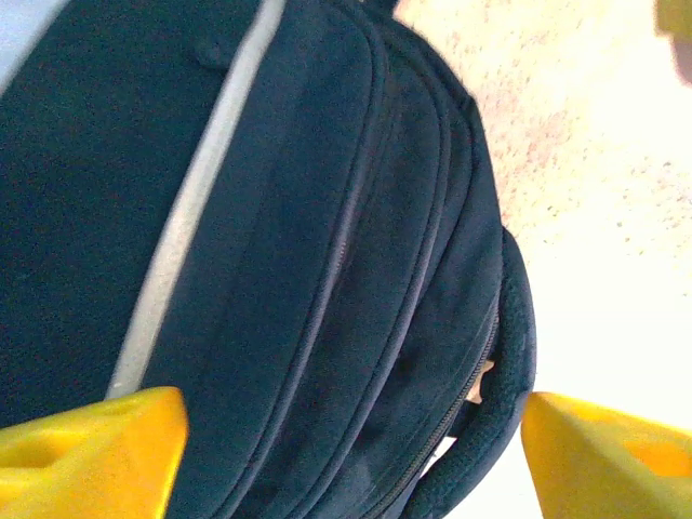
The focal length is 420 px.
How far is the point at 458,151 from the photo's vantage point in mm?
192

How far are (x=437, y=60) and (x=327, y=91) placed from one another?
0.079 meters

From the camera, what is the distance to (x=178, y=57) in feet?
0.579

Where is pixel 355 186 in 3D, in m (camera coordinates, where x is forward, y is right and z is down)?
(0.157, 0.003, -0.027)

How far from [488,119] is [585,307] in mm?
133

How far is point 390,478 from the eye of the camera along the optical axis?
0.179m

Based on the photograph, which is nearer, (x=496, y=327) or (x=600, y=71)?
(x=496, y=327)

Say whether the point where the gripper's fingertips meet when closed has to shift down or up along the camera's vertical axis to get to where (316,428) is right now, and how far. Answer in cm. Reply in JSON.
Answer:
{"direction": "down", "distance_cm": 3.3}

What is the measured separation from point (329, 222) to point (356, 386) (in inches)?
2.62

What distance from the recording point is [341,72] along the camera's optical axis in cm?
16.5

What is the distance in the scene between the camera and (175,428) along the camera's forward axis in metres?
0.092

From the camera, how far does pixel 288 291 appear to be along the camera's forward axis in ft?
0.510

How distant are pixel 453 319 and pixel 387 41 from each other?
0.441ft

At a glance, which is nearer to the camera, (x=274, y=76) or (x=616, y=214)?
(x=274, y=76)

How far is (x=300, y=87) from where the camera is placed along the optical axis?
16.3cm

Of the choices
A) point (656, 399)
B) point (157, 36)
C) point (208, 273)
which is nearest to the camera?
point (208, 273)

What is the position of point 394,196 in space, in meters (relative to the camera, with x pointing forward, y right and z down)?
(0.174, 0.020, -0.026)

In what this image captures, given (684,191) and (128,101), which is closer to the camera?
(128,101)

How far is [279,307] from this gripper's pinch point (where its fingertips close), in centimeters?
6.9

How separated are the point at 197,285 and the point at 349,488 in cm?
10.5

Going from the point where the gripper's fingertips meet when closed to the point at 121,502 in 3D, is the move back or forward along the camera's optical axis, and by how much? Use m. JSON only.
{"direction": "back", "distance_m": 0.022}

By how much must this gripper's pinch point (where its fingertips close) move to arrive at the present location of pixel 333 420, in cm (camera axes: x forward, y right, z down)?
(7.4, -0.6, 3.0)

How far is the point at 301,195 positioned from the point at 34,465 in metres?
0.112

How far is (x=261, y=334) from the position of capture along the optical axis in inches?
6.07

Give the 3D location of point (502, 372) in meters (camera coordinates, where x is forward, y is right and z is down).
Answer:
(0.199, 0.074, 0.054)

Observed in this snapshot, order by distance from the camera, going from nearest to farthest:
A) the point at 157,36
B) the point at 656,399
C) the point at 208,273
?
the point at 208,273 < the point at 157,36 < the point at 656,399

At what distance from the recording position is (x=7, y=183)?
173 mm
